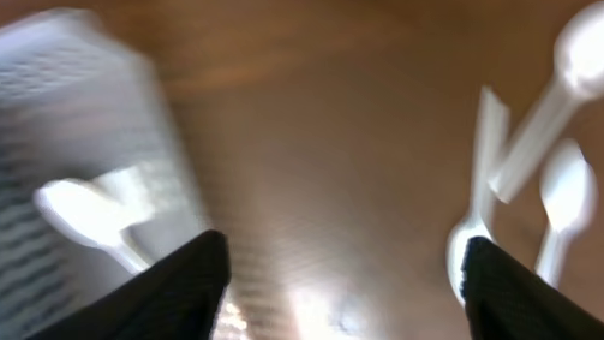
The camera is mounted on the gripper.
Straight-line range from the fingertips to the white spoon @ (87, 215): 28cm.
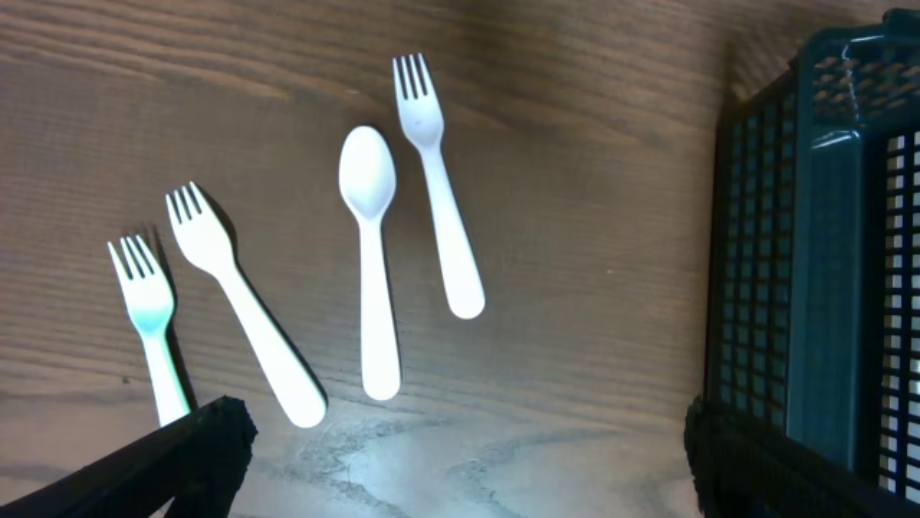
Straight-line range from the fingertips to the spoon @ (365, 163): 21cm.
